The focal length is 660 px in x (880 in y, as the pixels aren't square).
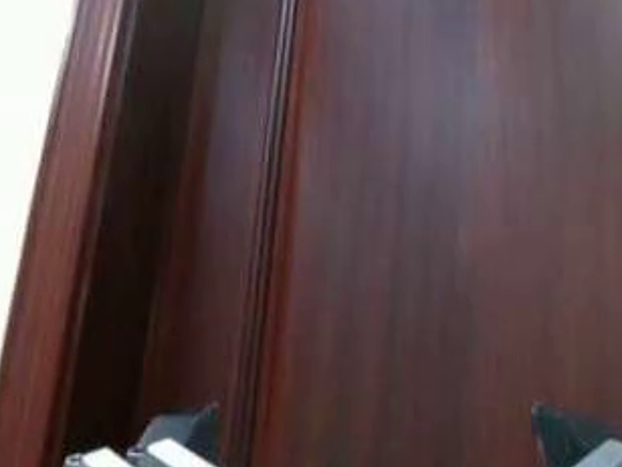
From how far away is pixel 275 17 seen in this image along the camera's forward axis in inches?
29.81

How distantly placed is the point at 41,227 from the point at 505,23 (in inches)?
18.86

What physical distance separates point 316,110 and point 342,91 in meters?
0.032

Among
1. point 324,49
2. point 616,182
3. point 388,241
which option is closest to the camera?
point 616,182

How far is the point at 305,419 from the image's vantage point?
23.96 inches

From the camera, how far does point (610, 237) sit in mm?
540

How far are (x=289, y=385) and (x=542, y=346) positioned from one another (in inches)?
9.15

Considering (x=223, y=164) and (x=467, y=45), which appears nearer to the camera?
(x=467, y=45)

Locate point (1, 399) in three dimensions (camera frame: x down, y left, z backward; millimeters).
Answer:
(112, 281, -609)

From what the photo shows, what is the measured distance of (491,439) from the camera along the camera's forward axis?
53.8 centimetres

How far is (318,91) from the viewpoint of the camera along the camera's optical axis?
2.310 feet

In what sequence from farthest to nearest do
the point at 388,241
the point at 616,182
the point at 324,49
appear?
the point at 324,49 > the point at 388,241 > the point at 616,182

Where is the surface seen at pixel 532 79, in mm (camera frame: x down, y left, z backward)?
(-110, -209, -607)

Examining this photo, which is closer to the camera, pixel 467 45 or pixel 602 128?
pixel 602 128

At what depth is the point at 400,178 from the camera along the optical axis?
25.00 inches

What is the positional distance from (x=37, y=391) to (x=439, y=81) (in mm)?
435

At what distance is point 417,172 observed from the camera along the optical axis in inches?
24.79

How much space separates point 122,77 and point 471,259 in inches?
14.88

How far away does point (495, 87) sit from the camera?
0.620 metres

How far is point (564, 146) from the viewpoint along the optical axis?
57.7 cm

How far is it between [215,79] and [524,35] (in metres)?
0.351

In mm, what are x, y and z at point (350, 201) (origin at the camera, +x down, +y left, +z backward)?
(-25, -39, -652)

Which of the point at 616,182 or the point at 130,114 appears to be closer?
the point at 616,182
